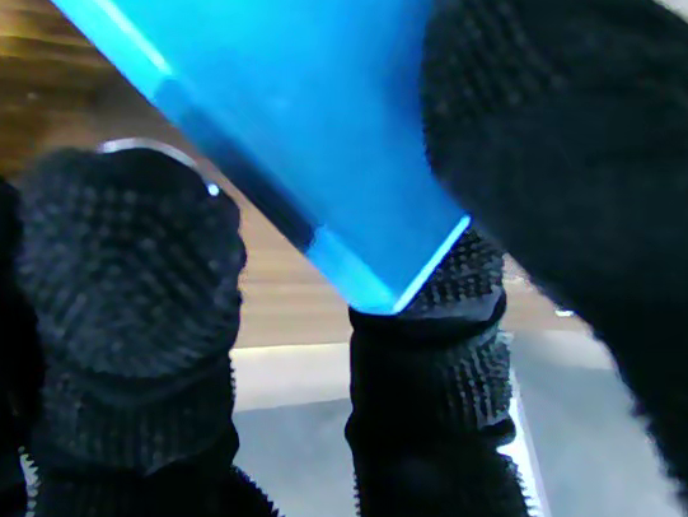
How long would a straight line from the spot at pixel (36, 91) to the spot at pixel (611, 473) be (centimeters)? about 50.1 cm
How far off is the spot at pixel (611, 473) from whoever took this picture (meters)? about 0.506 m
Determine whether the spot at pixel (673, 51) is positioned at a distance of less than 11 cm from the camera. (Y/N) Y
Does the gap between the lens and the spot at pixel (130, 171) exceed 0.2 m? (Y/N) N
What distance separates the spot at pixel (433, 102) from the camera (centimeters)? about 7.8 cm
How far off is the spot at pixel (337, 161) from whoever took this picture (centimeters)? about 8.2 cm
